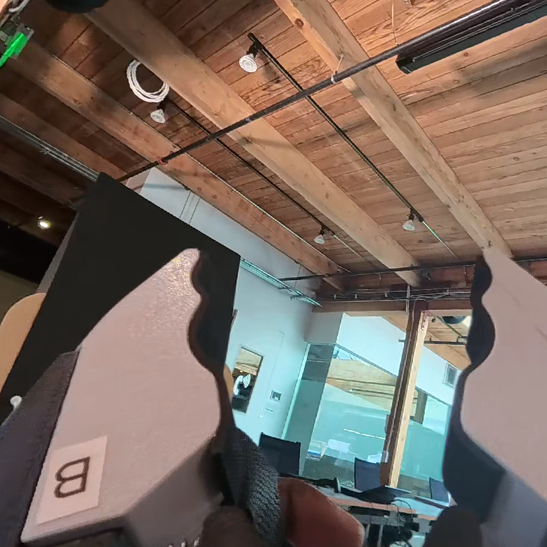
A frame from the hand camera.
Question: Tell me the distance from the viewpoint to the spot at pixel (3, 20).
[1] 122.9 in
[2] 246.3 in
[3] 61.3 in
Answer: [1] 122.9 in

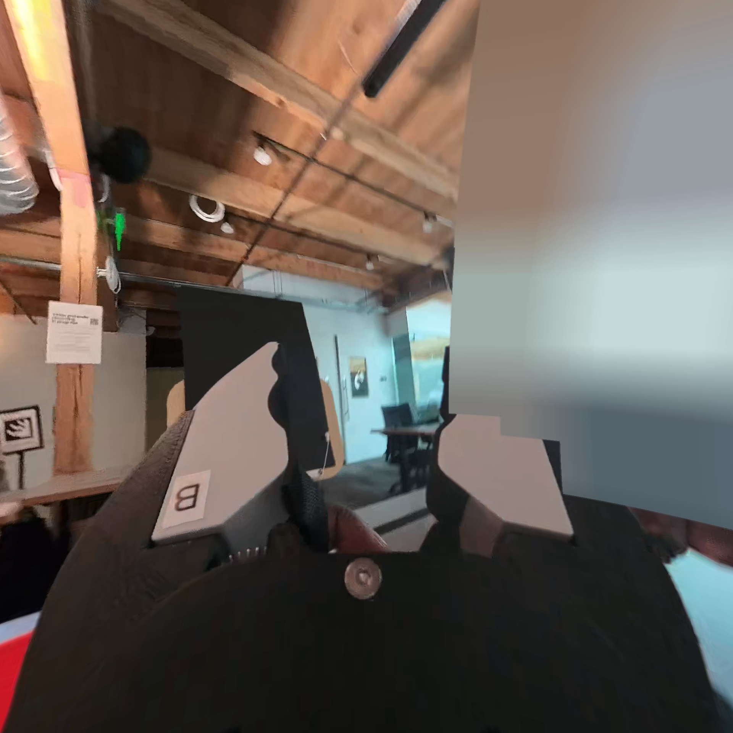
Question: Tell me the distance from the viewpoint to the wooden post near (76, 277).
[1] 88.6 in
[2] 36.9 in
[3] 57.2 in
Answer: [1] 88.6 in

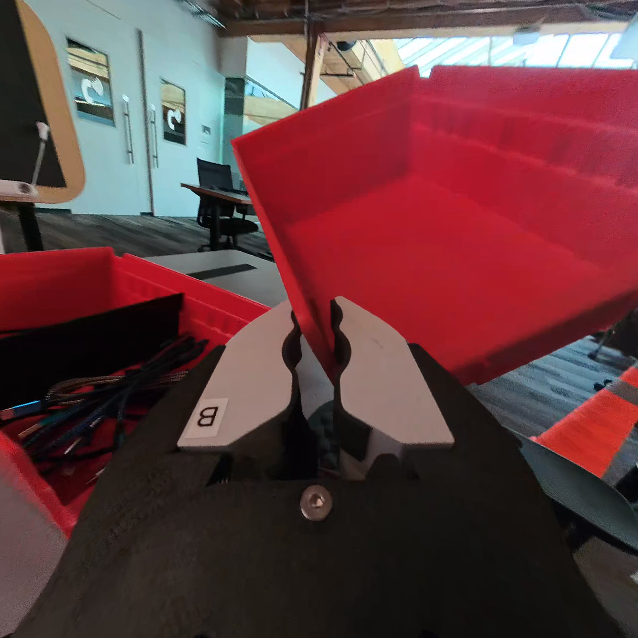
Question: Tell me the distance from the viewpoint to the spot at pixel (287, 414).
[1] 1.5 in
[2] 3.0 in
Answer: [2] 3.0 in

